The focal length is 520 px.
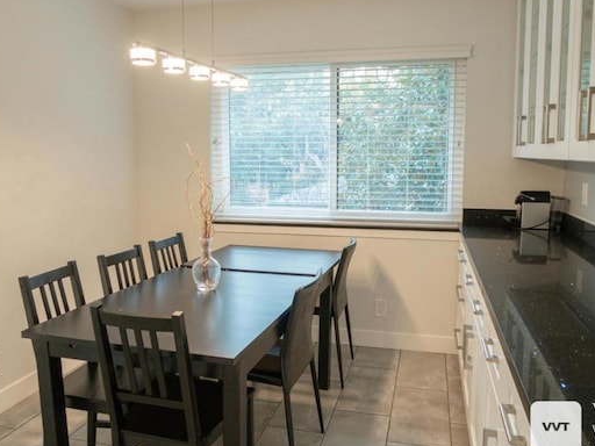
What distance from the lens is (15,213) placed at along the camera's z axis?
9.61 ft

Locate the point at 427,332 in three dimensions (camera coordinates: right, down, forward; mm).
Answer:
(907, 768, 3654)

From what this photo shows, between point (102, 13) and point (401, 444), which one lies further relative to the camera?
point (102, 13)

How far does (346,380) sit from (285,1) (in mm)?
2587

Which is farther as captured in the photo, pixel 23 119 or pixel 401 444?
pixel 23 119

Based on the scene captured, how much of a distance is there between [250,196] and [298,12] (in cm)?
137

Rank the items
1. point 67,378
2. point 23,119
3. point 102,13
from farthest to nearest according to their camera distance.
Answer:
point 102,13 > point 23,119 > point 67,378

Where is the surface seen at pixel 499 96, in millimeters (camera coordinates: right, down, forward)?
(1316, -823, 3383)

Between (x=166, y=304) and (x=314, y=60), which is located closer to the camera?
(x=166, y=304)

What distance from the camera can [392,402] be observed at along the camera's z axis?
2.91 metres

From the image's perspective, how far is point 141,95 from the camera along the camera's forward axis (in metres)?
4.00

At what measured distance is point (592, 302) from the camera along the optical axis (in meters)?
1.73

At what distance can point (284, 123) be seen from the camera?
3.84 meters

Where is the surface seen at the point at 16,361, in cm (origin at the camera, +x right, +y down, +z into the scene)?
(-160, 79, 299)

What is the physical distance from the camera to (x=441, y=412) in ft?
9.16

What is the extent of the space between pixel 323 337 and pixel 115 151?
2.07 metres

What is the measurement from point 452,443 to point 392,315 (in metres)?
1.26

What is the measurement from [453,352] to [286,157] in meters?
1.82

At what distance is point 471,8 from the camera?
11.0 ft

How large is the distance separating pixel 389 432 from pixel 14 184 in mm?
2417

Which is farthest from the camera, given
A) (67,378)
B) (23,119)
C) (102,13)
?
(102,13)

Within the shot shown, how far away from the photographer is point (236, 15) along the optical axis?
3.75 m

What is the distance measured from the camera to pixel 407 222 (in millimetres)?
3649
